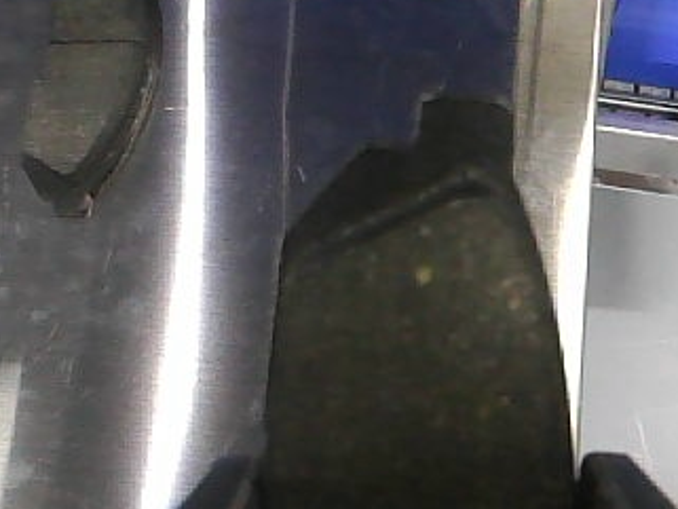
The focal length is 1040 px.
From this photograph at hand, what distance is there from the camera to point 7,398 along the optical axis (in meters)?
0.320

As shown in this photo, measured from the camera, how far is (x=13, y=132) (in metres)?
0.365

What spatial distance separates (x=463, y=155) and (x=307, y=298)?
0.084ft

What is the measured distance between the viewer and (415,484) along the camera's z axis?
112 mm

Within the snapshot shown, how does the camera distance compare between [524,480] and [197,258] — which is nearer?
[524,480]

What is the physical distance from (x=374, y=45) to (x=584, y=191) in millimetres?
94

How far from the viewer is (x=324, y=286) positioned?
0.114 meters

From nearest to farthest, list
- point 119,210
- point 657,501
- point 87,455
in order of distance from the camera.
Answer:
point 657,501 → point 87,455 → point 119,210

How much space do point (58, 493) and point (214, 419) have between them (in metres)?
0.048

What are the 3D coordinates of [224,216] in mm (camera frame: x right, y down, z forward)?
(-37, -12, 342)

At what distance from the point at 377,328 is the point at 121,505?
0.690 feet

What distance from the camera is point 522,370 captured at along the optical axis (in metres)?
0.110

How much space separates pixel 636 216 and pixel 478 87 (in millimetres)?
911

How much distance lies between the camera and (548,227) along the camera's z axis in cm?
32.4

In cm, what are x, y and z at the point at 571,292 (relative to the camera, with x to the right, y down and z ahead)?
(7.2, 1.2, 31.7)

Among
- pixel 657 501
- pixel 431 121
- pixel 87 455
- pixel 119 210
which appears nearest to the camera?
pixel 657 501

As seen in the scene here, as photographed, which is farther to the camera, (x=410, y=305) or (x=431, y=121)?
(x=431, y=121)

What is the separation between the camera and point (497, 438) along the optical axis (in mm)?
111

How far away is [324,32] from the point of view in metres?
0.372

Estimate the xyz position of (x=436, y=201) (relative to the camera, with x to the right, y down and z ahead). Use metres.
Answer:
(0.011, -0.006, 0.114)

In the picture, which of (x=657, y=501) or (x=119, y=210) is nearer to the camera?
(x=657, y=501)

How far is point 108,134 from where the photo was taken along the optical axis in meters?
0.349

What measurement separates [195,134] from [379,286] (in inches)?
10.01
